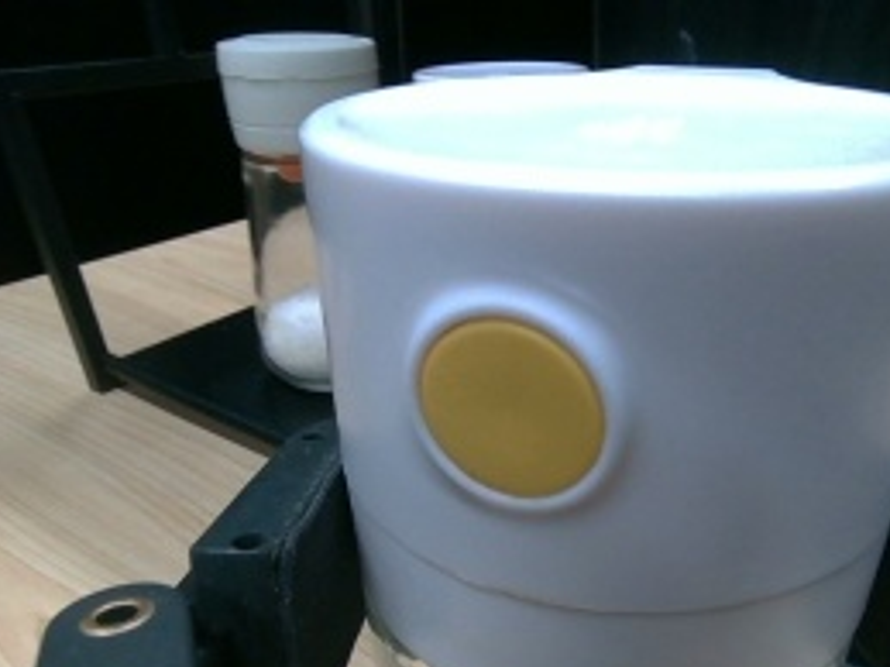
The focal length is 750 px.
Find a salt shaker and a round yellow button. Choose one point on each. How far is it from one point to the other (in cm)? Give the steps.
Salt shaker: pixel (290, 70), depth: about 25.4 cm
Round yellow button: pixel (506, 386), depth: about 4.5 cm
Offset across the image: about 14.2 cm
Depth offset = 25.4 - 4.5 = 20.9 cm
Total distance = sqrt(offset across the image^2 + depth offset^2) = sqrt(14.2^2 + 20.9^2) = 25.3 cm
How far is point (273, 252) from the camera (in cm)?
29.5
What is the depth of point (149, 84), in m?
0.32
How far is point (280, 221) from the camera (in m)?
0.29
